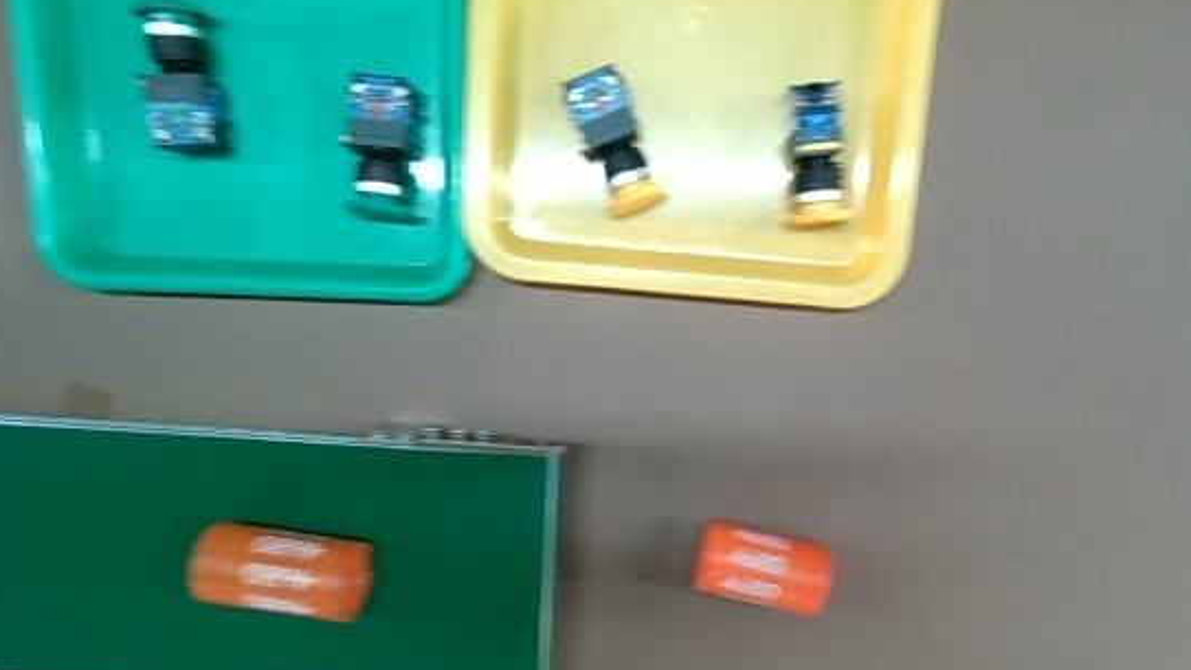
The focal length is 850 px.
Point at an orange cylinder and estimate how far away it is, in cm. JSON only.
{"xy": [258, 567], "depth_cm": 47.2}
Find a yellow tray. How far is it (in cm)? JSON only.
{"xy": [717, 12], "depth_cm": 50.7}
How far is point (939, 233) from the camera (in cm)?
53.6
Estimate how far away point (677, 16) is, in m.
0.506
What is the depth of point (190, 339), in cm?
53.2
